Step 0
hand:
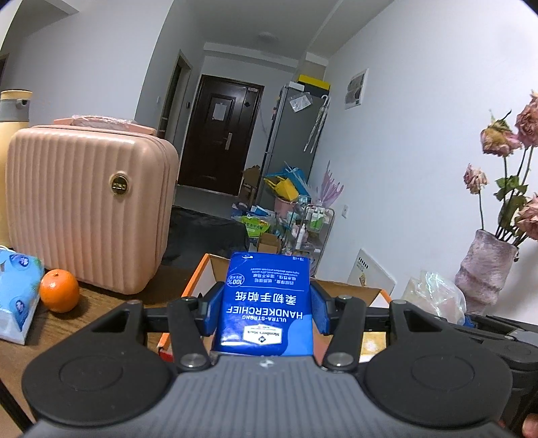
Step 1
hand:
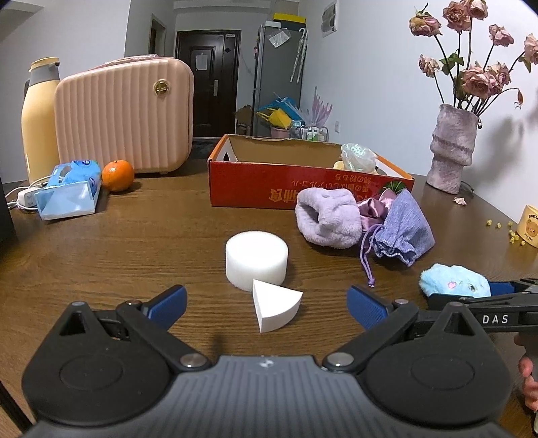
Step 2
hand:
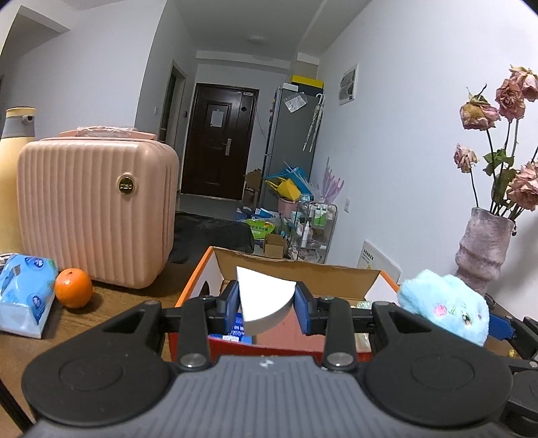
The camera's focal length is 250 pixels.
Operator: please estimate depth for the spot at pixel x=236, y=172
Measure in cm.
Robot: 456.1 centimetres
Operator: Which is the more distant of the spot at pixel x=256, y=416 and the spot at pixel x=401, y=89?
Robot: the spot at pixel x=401, y=89
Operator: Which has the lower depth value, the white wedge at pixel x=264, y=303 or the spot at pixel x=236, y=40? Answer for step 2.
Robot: the white wedge at pixel x=264, y=303
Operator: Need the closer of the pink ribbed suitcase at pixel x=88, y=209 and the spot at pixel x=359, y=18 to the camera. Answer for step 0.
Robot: the pink ribbed suitcase at pixel x=88, y=209
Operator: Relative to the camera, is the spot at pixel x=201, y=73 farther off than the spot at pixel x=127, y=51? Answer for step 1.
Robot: yes
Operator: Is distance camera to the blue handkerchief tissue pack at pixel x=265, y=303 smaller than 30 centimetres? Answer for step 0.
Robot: yes
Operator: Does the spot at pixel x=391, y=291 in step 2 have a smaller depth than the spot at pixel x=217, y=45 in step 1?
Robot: yes
